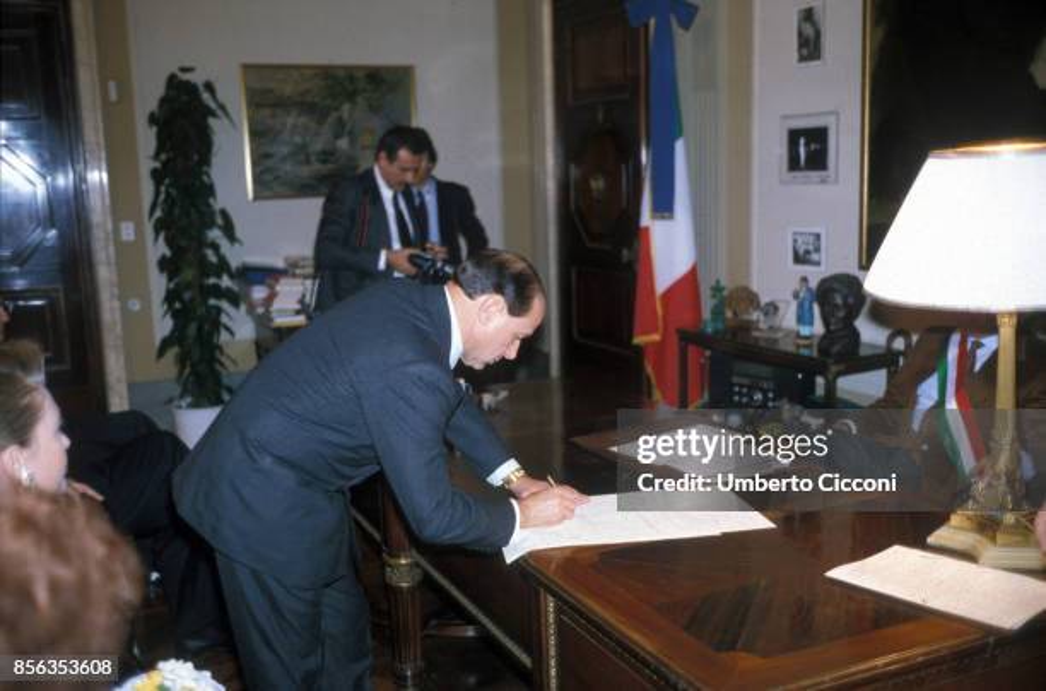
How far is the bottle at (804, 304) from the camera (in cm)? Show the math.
Edge pixels: (803, 275), (805, 342)
Actual size ≈ 28.5 cm
Size in the image = √((805 - 803)² + (342 - 275)²) = 67 px
Focal length ≈ 980 px
Distance from the camera = focal length × actual size / size in the image = 980 × 28.5 / 67 = 416.9 cm
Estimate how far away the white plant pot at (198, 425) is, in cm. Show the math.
Edge pixels: (173, 408), (222, 408)
Actual size ≈ 26.6 cm
Size in the image = 222 - 173 = 49 px
Distance from the camera = focal length × actual size / size in the image = 980 × 26.6 / 49 = 532.0 cm
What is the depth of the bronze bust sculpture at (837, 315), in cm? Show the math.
Edge pixels: (839, 272), (843, 359)
Actual size ≈ 34.0 cm
Size in the image = √((843 - 839)² + (359 - 272)²) = 87 px
Distance from the camera = focal length × actual size / size in the image = 980 × 34.0 / 87 = 383.0 cm
